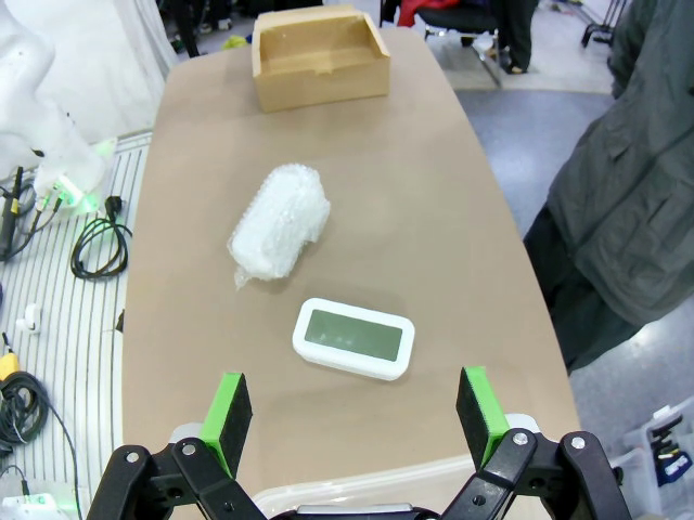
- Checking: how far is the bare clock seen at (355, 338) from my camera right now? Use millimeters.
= 444
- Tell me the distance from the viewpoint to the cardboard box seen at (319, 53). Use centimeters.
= 77
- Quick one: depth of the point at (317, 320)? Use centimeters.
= 45
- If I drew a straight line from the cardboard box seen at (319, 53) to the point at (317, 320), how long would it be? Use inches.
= 24
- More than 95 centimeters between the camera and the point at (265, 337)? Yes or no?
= no
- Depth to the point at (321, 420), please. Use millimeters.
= 445
